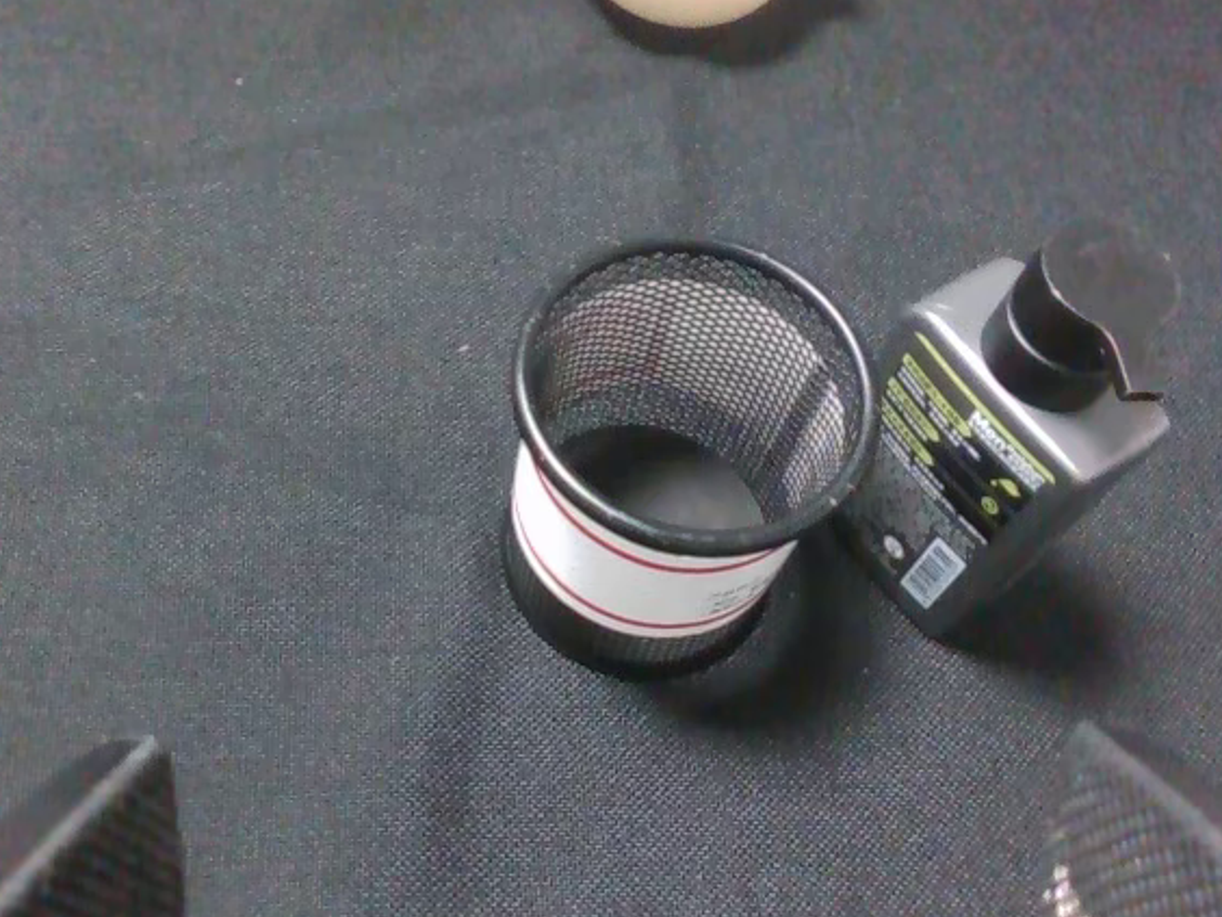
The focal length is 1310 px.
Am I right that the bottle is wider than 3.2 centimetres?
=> Yes.
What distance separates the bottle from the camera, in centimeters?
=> 31.5 centimetres.
